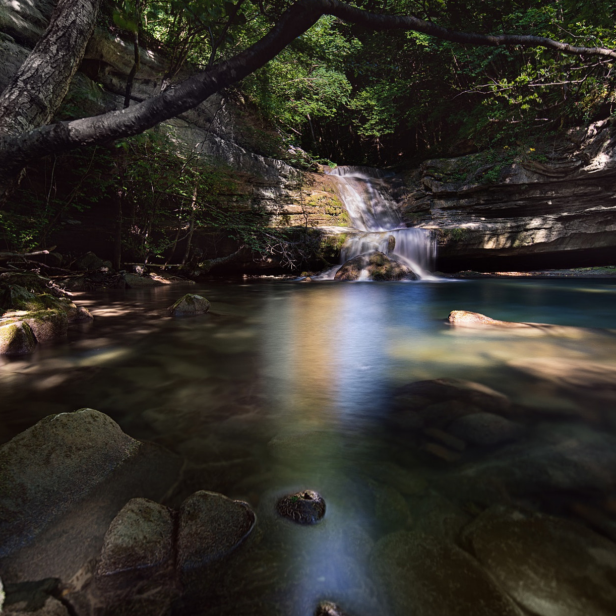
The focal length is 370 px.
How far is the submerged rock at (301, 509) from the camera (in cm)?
170.6
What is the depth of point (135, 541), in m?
1.416
